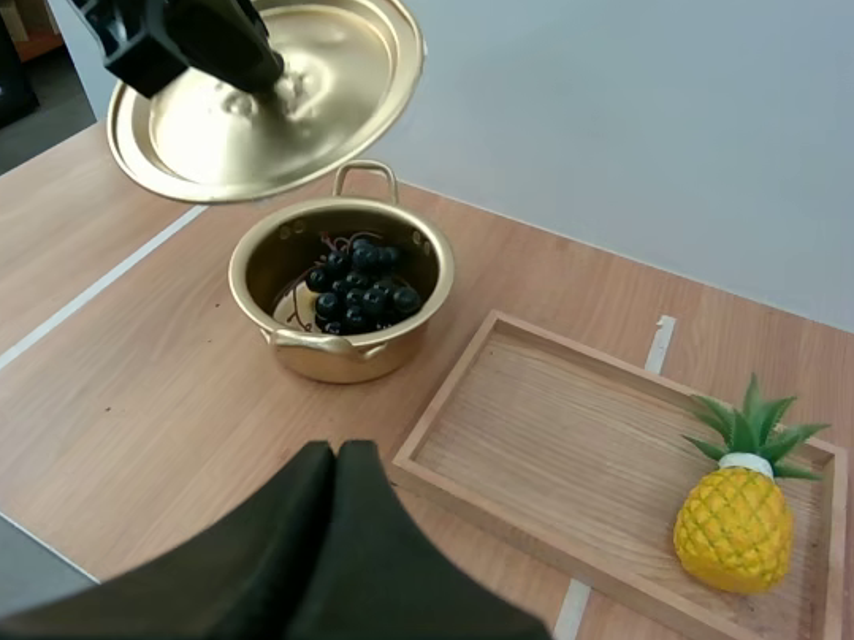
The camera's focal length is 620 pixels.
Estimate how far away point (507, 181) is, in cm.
58.8
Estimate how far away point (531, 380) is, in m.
0.460
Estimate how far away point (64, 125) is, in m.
2.050
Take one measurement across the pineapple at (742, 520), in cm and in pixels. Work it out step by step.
Actual size ≈ 11.8 cm
Edges: (732, 591), (761, 397)
Size in pixels = √((761 - 732)² + (591 - 397)²) = 196 px
